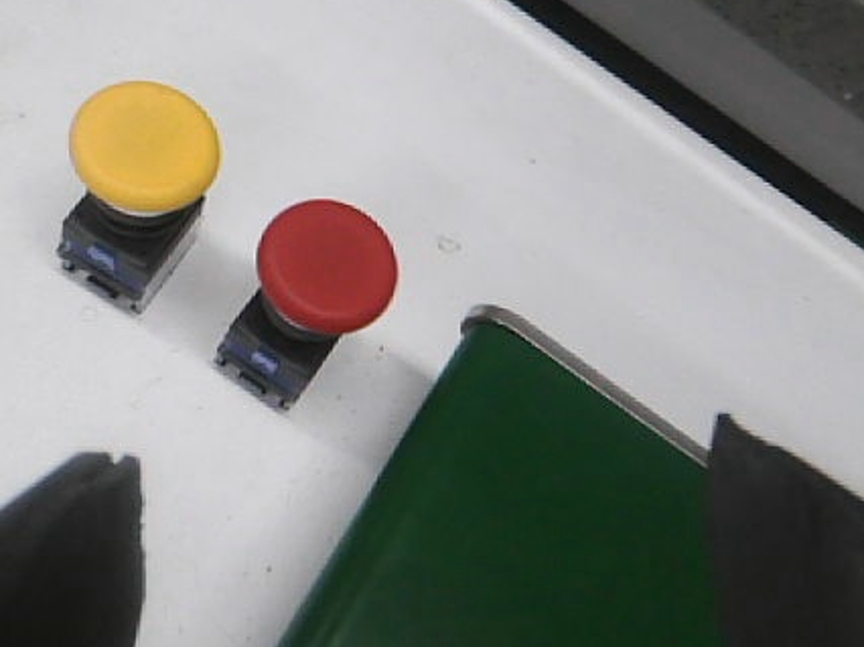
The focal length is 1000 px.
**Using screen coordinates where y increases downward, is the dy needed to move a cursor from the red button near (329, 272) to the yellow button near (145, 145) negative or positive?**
negative

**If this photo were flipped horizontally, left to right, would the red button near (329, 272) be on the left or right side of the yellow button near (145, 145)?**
left

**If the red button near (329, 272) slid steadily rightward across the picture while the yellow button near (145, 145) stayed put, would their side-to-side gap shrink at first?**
no

